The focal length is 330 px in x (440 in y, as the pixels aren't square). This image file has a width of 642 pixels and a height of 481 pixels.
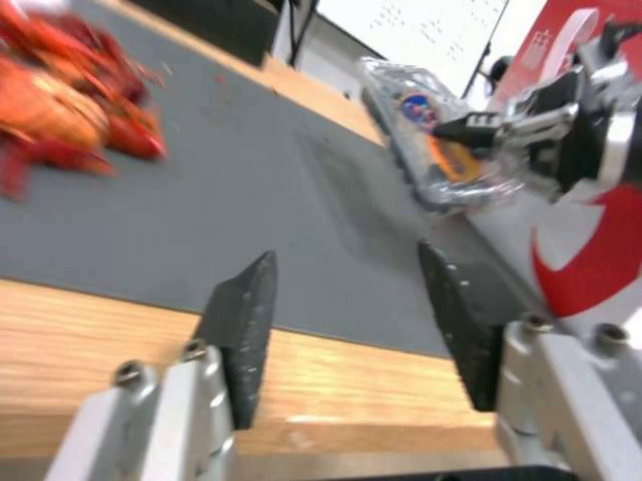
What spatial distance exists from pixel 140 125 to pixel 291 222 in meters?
0.121

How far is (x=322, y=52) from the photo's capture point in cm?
277.3

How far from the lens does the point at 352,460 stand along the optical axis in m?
0.176

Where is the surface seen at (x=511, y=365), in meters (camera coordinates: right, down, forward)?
(0.048, 0.023, 0.080)

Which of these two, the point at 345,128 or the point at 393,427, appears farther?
the point at 345,128

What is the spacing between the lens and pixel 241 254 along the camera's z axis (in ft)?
0.696

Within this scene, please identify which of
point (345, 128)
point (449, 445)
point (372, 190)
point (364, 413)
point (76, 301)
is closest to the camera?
point (76, 301)

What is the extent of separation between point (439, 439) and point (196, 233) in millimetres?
178

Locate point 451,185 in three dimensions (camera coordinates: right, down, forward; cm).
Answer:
(11.4, -3.8, 28.4)

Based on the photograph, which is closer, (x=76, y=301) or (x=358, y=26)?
(x=76, y=301)

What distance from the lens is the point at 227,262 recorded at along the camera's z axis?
201 mm

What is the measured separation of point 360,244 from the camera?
29.8 centimetres

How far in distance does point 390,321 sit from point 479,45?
3175 millimetres

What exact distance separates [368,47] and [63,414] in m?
2.777

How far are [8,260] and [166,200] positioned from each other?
8.5cm

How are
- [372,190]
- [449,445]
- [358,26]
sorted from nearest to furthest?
[449,445] → [372,190] → [358,26]

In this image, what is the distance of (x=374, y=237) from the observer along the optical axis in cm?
32.3

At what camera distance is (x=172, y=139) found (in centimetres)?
26.7

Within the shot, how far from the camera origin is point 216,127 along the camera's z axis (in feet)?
1.057

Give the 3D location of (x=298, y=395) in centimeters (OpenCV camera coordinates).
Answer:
(-1.1, 5.7, 16.2)

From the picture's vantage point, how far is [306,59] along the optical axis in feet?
9.041

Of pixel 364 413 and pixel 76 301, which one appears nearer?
pixel 76 301

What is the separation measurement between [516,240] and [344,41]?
8.655 feet
